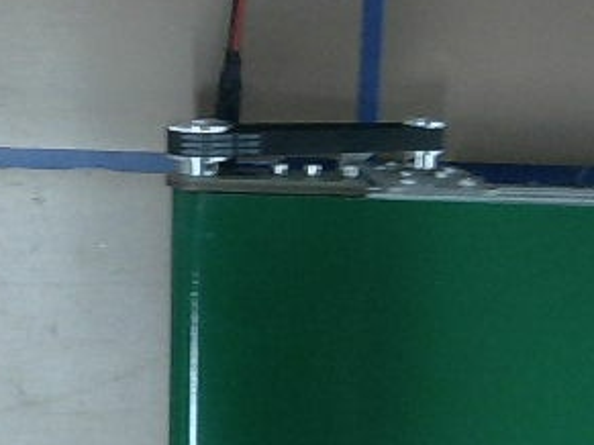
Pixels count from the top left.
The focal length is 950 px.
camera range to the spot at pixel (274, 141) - 39.0 cm.
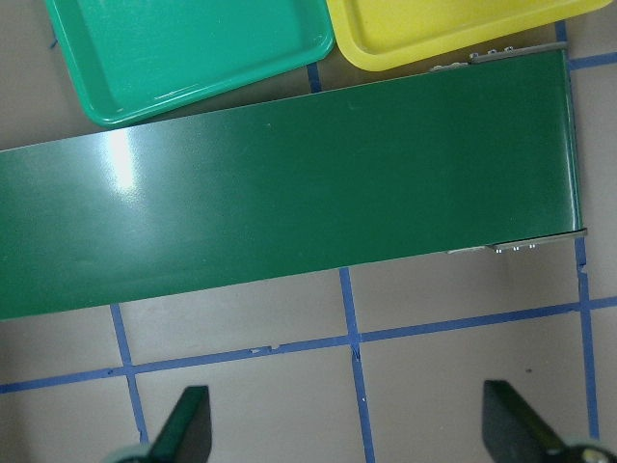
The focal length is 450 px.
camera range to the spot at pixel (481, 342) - 46.7 cm.
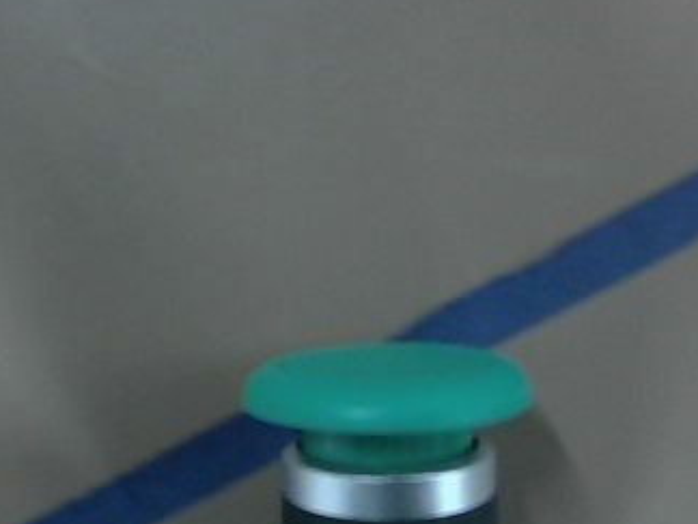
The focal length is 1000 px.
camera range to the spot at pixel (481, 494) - 13.9 cm.
